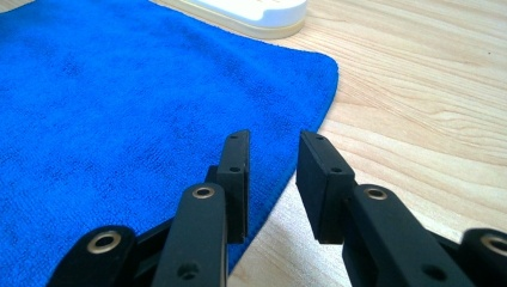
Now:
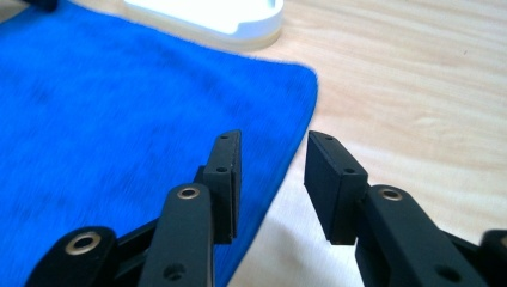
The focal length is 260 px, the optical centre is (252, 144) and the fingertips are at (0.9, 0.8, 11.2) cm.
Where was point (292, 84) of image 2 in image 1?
[313, 72]
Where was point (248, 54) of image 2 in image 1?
[271, 41]
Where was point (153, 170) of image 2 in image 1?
[176, 144]
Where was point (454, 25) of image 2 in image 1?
[480, 26]
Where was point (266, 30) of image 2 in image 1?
[290, 19]
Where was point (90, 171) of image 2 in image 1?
[116, 140]
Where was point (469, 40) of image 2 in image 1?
[494, 41]
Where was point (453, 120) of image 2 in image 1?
[473, 116]
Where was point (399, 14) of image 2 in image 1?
[424, 12]
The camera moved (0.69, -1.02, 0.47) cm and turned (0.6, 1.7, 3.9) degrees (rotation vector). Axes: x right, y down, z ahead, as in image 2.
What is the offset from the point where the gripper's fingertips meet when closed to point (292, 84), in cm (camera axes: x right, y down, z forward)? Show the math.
Match in image 1: (313, 72)
Lens distortion: small
Corrected for the turn = (313, 72) rotated by (-0.6, -1.7, -3.9) degrees = (300, 72)
Disparity in y = 72 - 84 = -12 px
Pixels from centre = 72 - 144 = -72 px
Depth = (focal length * move down - pixels from centre * move ahead) / disparity = (260 * (-1.02) - (-72) * 0.47) / (-12) = (-265.2 - (-33.84)) / (-12) = -231.36 / (-12) = 19.3 cm
Right of the camera = (x - centre x) * depth / focal length = (292 - 252) * 19.3 / 260 = 3.0 cm
Down from the camera = (y - centre y) * depth / focal length = (84 - 144) * 19.3 / 260 = -4.5 cm
Offset = (right, down, depth) - fingertips = (3.0, -4.5, 19.3) - (0.9, 0.8, 11.2) = (2.1, -5.3, 8.1) cm
Between the fingers? no
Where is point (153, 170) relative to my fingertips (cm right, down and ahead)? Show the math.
Match in image 1: (176, 144)
Lens distortion: small
Corrected for the turn = (176, 144) rotated by (-0.6, -1.7, -3.9) degrees = (168, 152)
Disparity in y = 152 - 170 = -18 px
Pixels from centre = 152 - 144 = 8 px
Depth = (focal length * move down - pixels from centre * move ahead) / disparity = (260 * (-1.02) - 8 * 0.47) / (-18) = (-265.2 - 3.76) / (-18) = -268.96 / (-18) = 14.9 cm
Right of the camera = (x - centre x) * depth / focal length = (153 - 252) * 14.9 / 260 = -5.7 cm
Down from the camera = (y - centre y) * depth / focal length = (170 - 144) * 14.9 / 260 = 1.5 cm
Offset = (right, down, depth) - fingertips = (-5.7, 1.5, 14.9) - (0.9, 0.8, 11.2) = (-6.6, 0.7, 3.7) cm
Between the fingers? no
